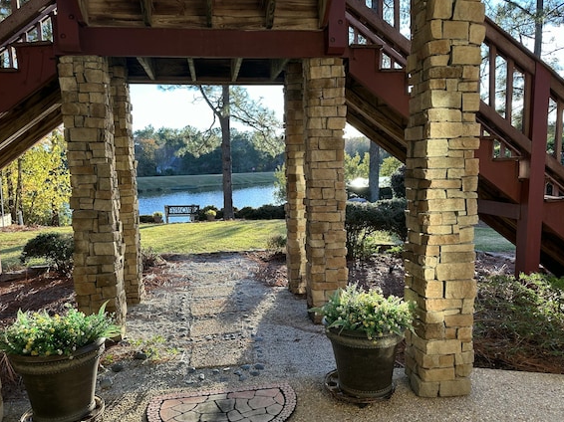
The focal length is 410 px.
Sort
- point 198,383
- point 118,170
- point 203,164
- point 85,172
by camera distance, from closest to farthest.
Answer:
point 198,383 → point 85,172 → point 118,170 → point 203,164

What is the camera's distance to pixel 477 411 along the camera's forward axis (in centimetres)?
343

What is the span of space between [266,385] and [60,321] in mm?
1935

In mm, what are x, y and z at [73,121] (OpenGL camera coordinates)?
(-2424, 1034, -4666)

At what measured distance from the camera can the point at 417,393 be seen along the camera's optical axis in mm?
3667

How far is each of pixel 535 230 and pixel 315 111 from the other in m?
3.50

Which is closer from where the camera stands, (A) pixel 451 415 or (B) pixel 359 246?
(A) pixel 451 415

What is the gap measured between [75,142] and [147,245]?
7139mm

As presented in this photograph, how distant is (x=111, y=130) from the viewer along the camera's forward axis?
5.08 meters

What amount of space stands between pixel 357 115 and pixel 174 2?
12.9 feet

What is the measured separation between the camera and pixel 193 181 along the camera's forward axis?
3986 centimetres

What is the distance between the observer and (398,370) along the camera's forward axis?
4.20 m

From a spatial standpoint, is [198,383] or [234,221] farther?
[234,221]

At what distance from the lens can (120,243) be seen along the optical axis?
5.17 meters

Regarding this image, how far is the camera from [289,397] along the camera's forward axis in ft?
12.0

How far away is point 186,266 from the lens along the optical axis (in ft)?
29.6

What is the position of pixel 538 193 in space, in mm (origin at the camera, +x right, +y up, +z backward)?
(3514, 237, -5663)

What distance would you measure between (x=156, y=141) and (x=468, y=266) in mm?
46464

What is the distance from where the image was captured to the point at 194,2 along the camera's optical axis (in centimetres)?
488

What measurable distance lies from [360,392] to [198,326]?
8.74 ft

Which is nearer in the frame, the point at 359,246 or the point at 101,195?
the point at 101,195

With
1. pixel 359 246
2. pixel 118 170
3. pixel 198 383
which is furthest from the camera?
pixel 359 246

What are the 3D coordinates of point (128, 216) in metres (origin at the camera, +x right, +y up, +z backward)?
(-2.45, -0.09, -6.41)
